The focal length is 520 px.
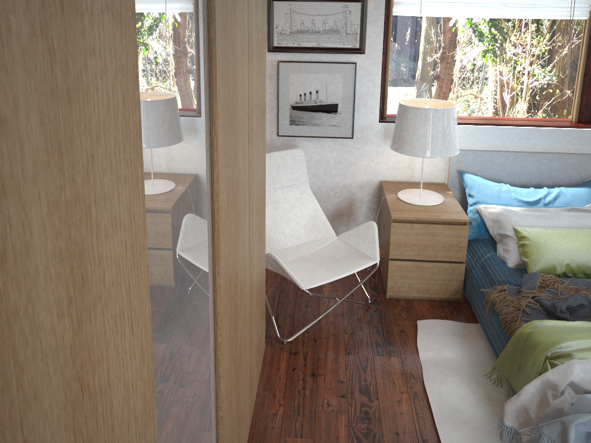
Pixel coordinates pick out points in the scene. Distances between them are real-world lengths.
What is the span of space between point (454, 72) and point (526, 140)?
0.64m

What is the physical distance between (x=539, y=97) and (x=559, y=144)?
0.33 metres

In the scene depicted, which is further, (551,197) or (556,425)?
(551,197)

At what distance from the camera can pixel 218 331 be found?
1279mm

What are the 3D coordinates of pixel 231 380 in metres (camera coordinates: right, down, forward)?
(-0.17, 0.41, 1.48)

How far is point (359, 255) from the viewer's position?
115 inches

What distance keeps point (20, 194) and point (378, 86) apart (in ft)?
10.1

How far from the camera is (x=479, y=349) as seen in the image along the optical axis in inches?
106

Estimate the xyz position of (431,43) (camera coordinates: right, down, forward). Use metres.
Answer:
(0.89, -1.16, 3.26)

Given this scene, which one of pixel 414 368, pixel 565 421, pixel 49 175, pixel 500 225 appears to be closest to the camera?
pixel 49 175

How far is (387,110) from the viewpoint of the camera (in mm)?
3459

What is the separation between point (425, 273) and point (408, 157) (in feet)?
2.65

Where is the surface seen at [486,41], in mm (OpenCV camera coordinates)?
(1245, -1156, 3239)

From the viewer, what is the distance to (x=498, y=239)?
10.0ft

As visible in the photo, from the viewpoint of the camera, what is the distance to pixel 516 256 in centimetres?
288

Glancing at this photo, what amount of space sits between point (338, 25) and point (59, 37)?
291 cm

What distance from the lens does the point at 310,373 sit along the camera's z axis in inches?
101

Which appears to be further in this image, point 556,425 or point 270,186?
point 270,186

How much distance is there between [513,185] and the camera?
3.34 metres

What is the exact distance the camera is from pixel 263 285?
7.03 ft

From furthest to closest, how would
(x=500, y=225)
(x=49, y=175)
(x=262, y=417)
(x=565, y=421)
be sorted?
(x=500, y=225), (x=262, y=417), (x=565, y=421), (x=49, y=175)

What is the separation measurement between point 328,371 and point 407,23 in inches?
84.3

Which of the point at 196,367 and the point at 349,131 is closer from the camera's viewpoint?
the point at 196,367
